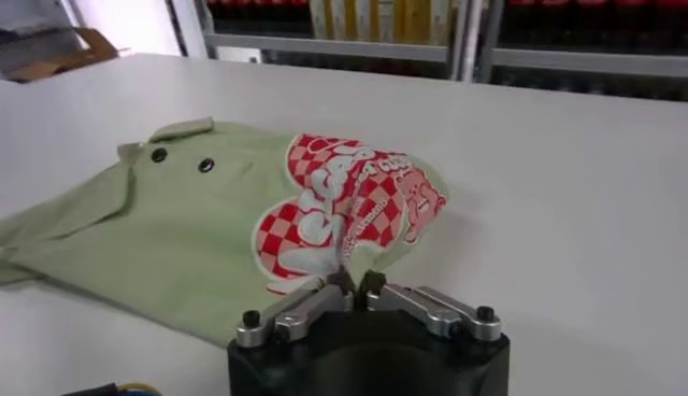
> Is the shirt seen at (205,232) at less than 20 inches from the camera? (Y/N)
Y
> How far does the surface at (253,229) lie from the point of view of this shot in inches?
10.6 inches
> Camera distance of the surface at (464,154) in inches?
14.5 inches
